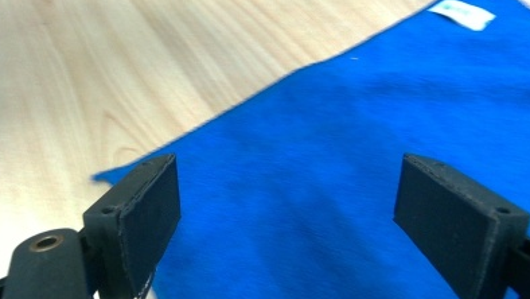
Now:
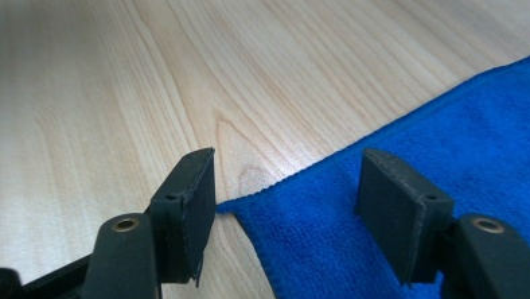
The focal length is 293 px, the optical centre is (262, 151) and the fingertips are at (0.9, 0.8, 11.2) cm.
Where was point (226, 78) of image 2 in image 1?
[115, 86]
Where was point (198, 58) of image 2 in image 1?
[96, 73]
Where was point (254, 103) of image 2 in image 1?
[134, 102]
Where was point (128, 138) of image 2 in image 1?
[35, 135]
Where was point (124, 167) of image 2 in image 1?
[30, 157]
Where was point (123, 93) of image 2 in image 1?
[35, 103]
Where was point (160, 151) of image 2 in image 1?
[59, 143]
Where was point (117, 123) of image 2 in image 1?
[28, 125]
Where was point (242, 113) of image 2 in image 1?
[124, 111]
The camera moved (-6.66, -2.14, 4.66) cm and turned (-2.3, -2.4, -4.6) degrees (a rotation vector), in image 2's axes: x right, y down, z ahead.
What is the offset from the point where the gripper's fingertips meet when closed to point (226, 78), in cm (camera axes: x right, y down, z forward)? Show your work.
Same point in image 1: (115, 86)
Lens distortion: small
Corrected for the turn = (115, 86) rotated by (2.3, 2.4, 4.6) degrees = (135, 64)
Shift in x = 135 − 226 = -91 px
Pixels from centre = 135 − 262 = -127 px
Depth = (focal length × move right − pixels from centre × move ahead) ÷ shift = (293 × (-6.66) − (-127) × 4.66) ÷ (-91) = (-1951.38 − (-591.82)) ÷ (-91) = -1359.56 ÷ (-91) = 14.9 cm
Right of the camera = (x − centre x) × depth ÷ focal length = (226 − 262) × 14.9 ÷ 293 = -1.8 cm
Down from the camera = (y − centre y) × depth ÷ focal length = (78 − 151) × 14.9 ÷ 293 = -3.7 cm
Offset = (right, down, depth) − fingertips = (-1.8, -3.7, 14.9) − (0.9, 0.8, 11.2) = (-2.7, -4.5, 3.7) cm
Between the fingers? no
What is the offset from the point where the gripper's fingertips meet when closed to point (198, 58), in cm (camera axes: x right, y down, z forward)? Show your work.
Same point in image 1: (96, 73)
Lens distortion: small
Corrected for the turn = (96, 73) rotated by (2.3, 2.4, 4.6) degrees = (117, 50)
Shift in x = 117 − 198 = -81 px
Pixels from centre = 117 − 262 = -145 px
Depth = (focal length × move right − pixels from centre × move ahead) ÷ shift = (293 × (-6.66) − (-145) × 4.66) ÷ (-81) = (-1951.38 − (-675.7)) ÷ (-81) = -1275.68 ÷ (-81) = 15.7 cm
Right of the camera = (x − centre x) × depth ÷ focal length = (198 − 262) × 15.7 ÷ 293 = -3.4 cm
Down from the camera = (y − centre y) × depth ÷ focal length = (58 − 151) × 15.7 ÷ 293 = -5.0 cm
Offset = (right, down, depth) − fingertips = (-3.4, -5.0, 15.7) − (0.9, 0.8, 11.2) = (-4.3, -5.8, 4.5) cm
Between the fingers? no
